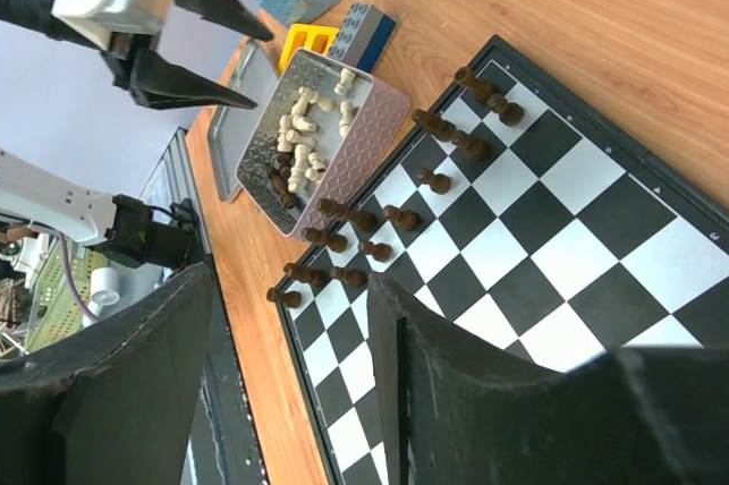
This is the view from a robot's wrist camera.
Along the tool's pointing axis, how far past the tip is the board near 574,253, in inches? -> about 3.3 in
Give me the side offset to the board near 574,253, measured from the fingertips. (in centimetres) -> right by 16.1 cm
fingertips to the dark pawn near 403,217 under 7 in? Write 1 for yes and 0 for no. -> 0
